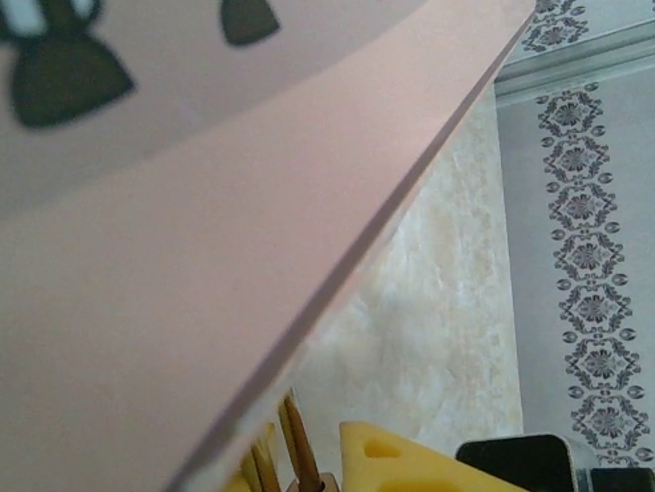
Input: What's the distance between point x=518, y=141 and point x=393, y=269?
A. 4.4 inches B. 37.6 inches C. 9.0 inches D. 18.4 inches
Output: D. 18.4 inches
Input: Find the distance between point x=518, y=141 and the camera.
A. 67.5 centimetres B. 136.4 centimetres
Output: A. 67.5 centimetres
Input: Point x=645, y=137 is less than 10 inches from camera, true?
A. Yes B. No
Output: B. No
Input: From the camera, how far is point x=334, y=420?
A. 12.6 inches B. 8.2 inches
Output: B. 8.2 inches
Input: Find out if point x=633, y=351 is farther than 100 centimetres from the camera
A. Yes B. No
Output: B. No
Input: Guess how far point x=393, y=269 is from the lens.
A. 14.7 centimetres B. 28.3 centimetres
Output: B. 28.3 centimetres
